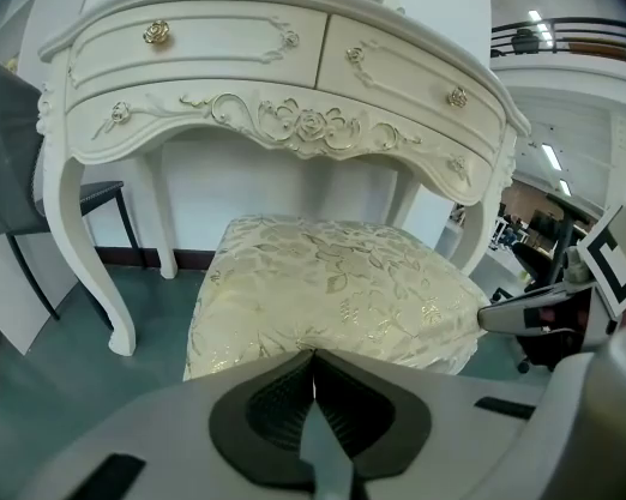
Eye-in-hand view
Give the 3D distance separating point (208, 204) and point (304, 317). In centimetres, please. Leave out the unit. 65.9
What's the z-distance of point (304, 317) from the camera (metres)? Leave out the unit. 0.121
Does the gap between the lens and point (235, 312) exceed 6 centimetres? yes
